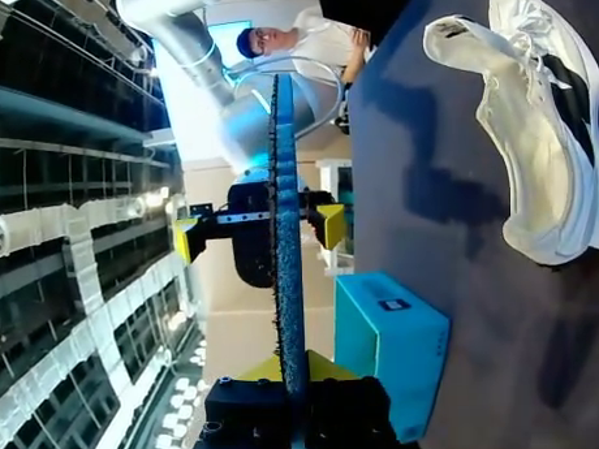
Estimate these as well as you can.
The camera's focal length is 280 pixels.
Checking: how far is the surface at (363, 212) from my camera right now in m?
0.93 metres
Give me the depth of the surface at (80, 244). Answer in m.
3.45 metres
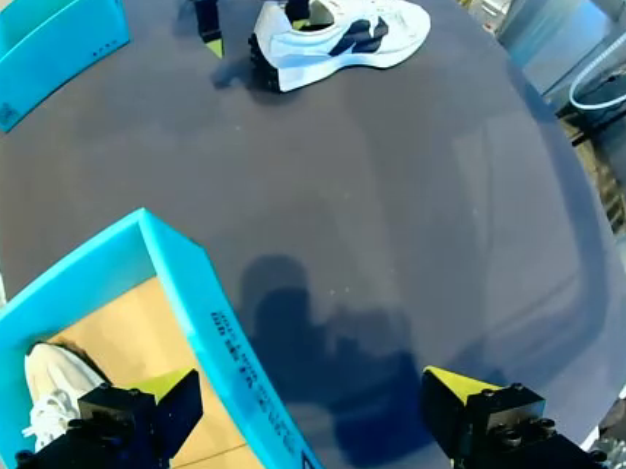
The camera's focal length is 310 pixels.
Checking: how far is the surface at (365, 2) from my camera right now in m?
0.31 metres
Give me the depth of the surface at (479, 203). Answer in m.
0.36 metres
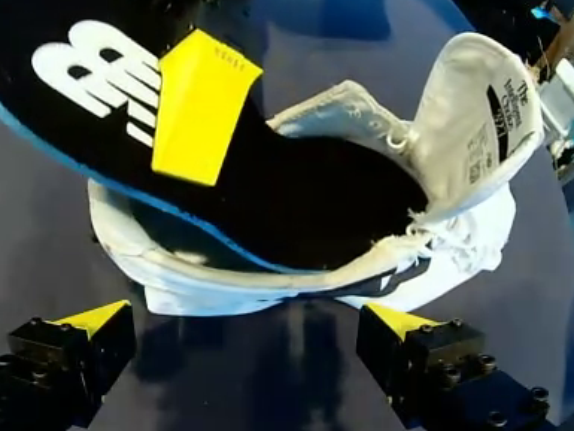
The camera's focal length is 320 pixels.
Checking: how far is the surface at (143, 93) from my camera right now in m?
0.07 metres
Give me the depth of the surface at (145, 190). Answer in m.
0.07 metres
